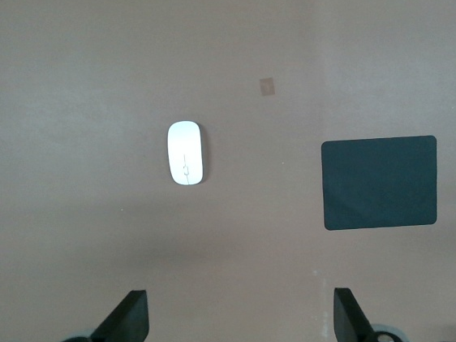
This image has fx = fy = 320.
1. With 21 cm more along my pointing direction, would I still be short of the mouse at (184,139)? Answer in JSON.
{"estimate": true}
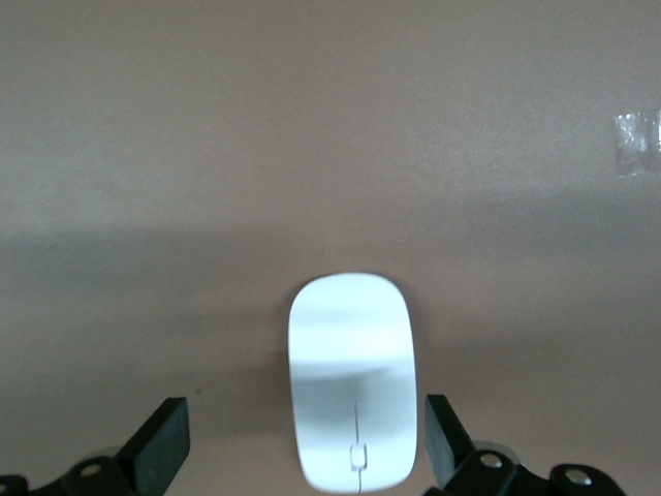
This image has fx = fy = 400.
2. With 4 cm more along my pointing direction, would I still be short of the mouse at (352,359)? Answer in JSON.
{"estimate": false}
